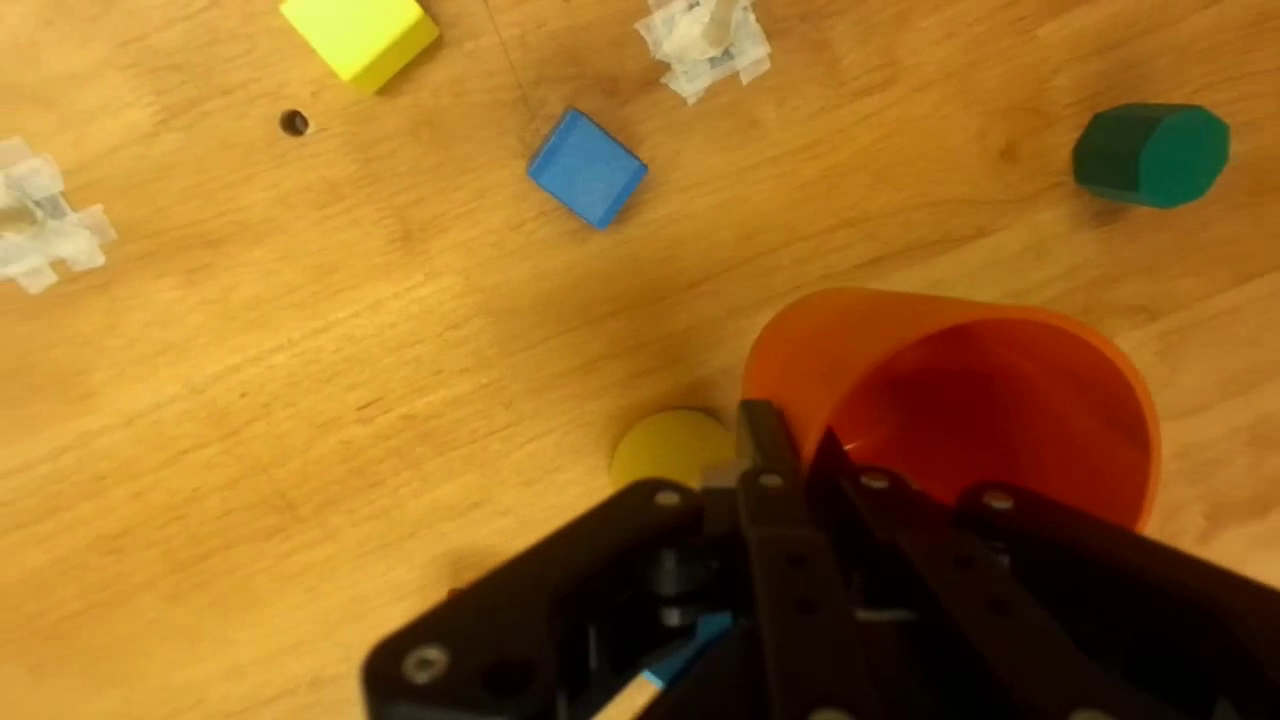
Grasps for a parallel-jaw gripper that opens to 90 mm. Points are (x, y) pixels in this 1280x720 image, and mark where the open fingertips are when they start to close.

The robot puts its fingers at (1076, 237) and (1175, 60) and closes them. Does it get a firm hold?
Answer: Yes

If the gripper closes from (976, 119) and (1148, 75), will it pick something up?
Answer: No

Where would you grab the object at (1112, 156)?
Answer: [[1103, 223], [1151, 76]]

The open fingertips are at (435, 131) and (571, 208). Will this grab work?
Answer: No

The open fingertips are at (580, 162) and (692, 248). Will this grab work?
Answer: No

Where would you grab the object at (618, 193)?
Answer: [[519, 117], [640, 207]]

